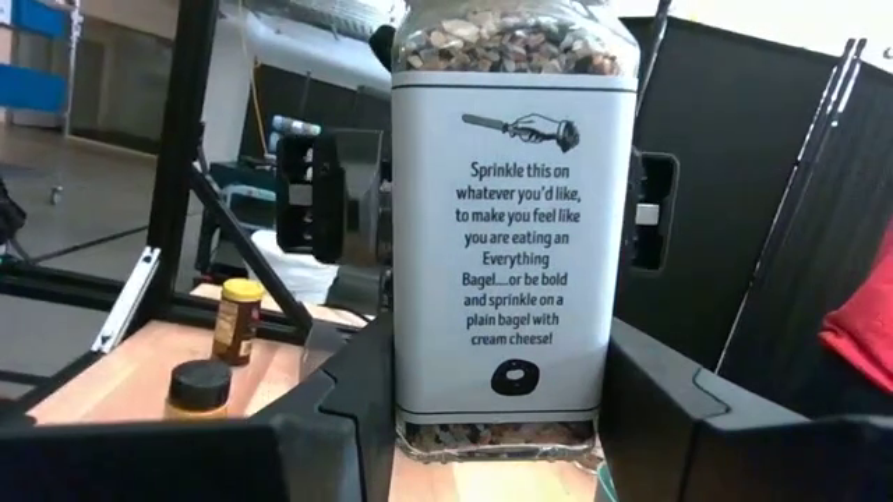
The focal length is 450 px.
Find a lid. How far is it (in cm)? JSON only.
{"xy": [200, 377], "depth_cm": 35.6}
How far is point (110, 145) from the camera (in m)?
4.279
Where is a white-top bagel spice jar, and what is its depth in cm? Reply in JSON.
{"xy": [512, 98], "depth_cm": 7.2}
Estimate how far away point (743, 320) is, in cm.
143.7
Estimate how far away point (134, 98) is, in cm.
413.9
